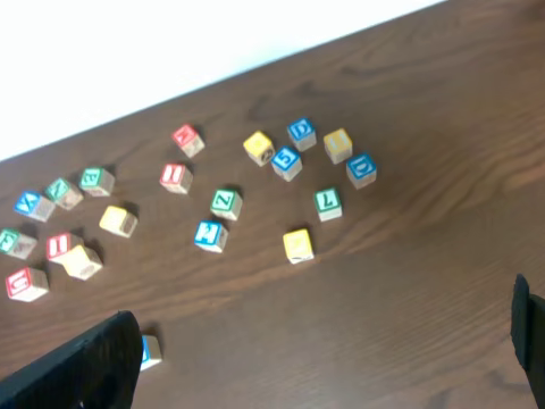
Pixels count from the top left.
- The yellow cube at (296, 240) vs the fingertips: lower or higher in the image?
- Higher.
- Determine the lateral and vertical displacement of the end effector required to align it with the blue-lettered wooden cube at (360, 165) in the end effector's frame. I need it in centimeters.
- 5.4 centimeters right; 8.6 centimeters down.
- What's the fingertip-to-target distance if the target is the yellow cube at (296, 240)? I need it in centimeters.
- About 36.1 centimeters.
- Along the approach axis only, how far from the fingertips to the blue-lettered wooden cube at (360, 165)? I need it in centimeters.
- About 39.3 centimeters.
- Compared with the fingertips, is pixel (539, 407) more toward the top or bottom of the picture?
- Bottom.
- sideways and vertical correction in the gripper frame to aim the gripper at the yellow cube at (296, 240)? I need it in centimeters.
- 2.8 centimeters left; 15.9 centimeters down.
